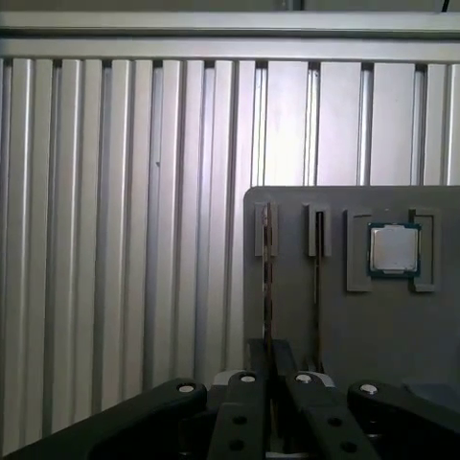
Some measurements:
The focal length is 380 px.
Ignore everything else; how wide is the square silver CPU chip? A rough figure will do. around 3 centimetres
How far back from the lens is the square silver CPU chip? A rough figure will do. around 26 centimetres
